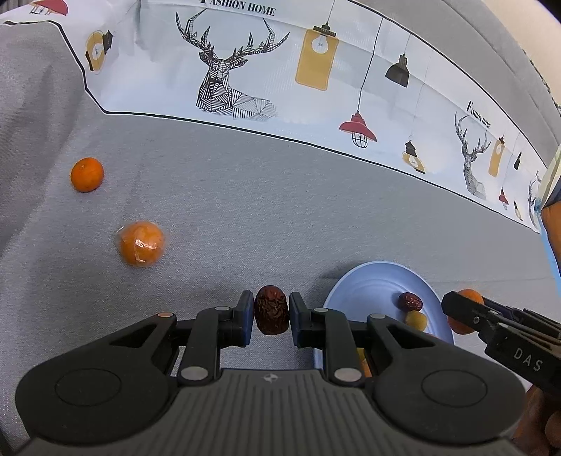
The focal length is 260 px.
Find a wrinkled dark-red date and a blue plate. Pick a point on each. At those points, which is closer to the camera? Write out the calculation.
Wrinkled dark-red date: pixel (271, 309), depth ≈ 13.6 cm
Blue plate: pixel (365, 288), depth ≈ 26.7 cm
Comparison: 13.6 < 26.7
Closer to the camera: wrinkled dark-red date
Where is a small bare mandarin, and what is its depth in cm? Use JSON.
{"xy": [87, 174], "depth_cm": 21.0}
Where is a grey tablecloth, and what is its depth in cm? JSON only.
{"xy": [245, 210], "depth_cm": 28.1}
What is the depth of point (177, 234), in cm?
24.1
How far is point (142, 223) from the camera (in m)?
0.20
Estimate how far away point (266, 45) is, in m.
0.35
